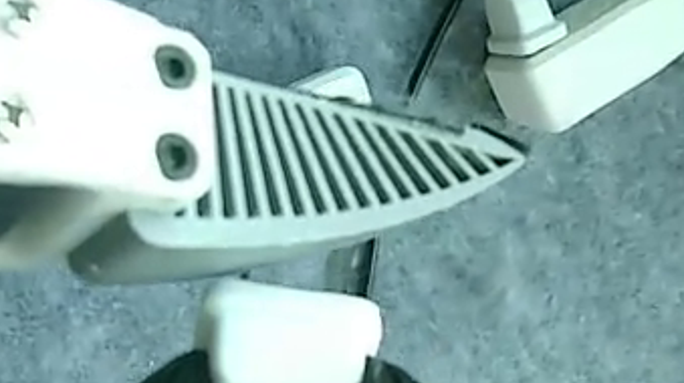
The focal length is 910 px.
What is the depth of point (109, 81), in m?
0.107
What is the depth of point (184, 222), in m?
0.119
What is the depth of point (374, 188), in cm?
14.1
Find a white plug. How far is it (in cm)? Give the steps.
Pixel: (630, 29)
Opposite edges: (572, 6), (624, 93)
Size in the image = √((624 − 572)² + (93 − 6)²) = 101 px
Physical size ≈ 2.8 cm
Depth = focal length × physical size ÷ size in the image = 910 × 2.8 ÷ 101 = 25.2 cm
